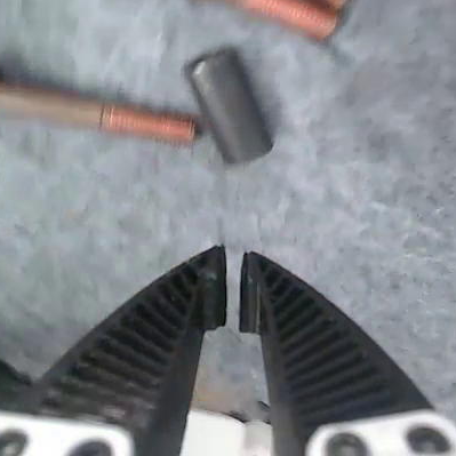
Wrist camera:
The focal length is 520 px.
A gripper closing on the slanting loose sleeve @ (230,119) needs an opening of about 1.9 centimeters.
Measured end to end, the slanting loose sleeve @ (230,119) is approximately 3.7 centimeters.
